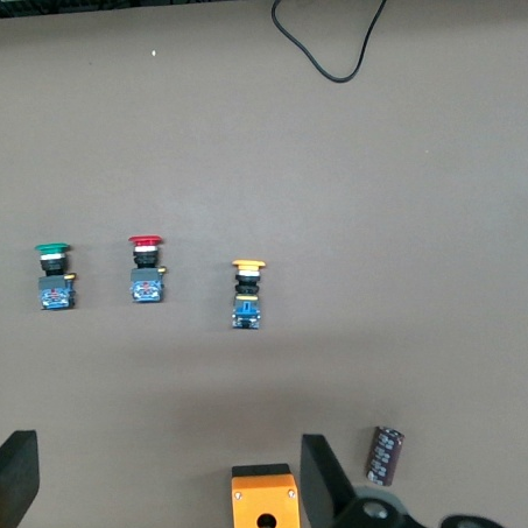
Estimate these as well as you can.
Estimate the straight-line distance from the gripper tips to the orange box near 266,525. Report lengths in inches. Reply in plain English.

The separation between the fingertips and the orange box near 266,525 measures 16.1 in.

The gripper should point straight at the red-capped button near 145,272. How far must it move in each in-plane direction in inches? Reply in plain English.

To point right at the red-capped button near 145,272, I need to shift 2.1 in to the left and 1.1 in up.

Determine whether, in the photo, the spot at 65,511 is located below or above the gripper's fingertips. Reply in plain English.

In the photo, the spot at 65,511 is below the gripper's fingertips.

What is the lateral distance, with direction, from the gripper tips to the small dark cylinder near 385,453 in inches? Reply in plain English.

In the left-right direction, the small dark cylinder near 385,453 is displaced from the claw by 8.9 in to the right.

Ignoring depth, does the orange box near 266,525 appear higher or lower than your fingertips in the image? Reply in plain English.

In the image, the orange box near 266,525 appears lower than the fingertips.

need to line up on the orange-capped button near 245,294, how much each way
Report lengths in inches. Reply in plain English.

You point straight at the orange-capped button near 245,294 after moving 2.5 in to the right and 0.1 in up.

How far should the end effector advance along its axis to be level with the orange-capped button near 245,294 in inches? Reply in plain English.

The approach-axis offset between the TCP and the orange-capped button near 245,294 is 14.2 in.

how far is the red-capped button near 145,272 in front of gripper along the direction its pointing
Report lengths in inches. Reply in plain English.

The fingertips would come level with the red-capped button near 145,272 after a forward move of 14.6 in.

